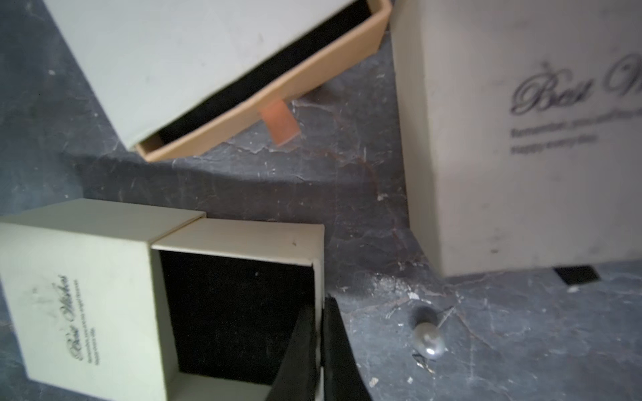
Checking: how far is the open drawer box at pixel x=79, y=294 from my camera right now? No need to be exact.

Roughly 9 cm

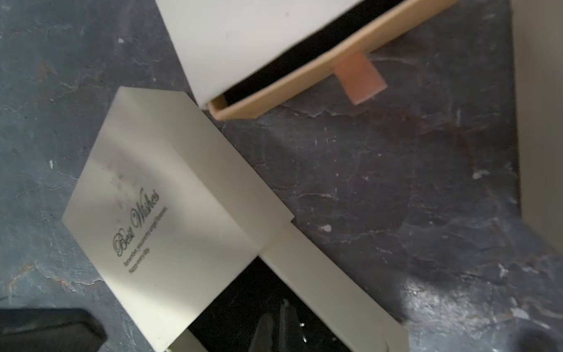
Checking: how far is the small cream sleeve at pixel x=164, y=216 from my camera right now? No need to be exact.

Roughly 11 cm

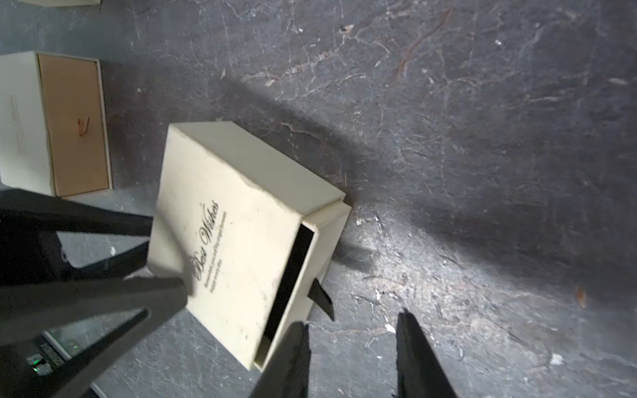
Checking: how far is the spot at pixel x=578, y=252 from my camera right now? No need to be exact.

Roughly 10 cm

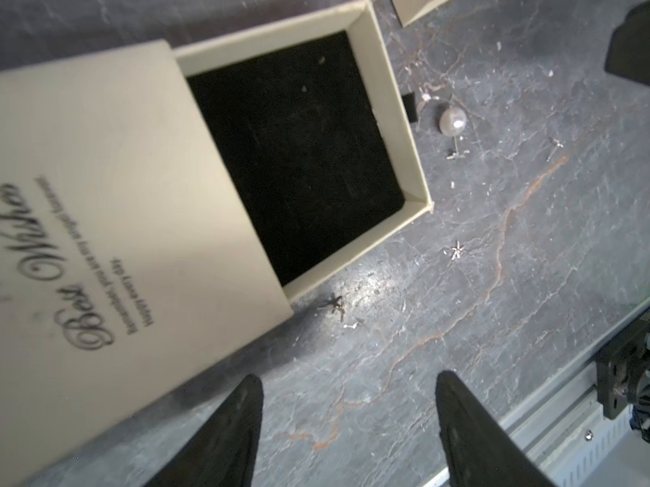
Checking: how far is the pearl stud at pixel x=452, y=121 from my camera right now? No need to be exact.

Roughly 14 cm

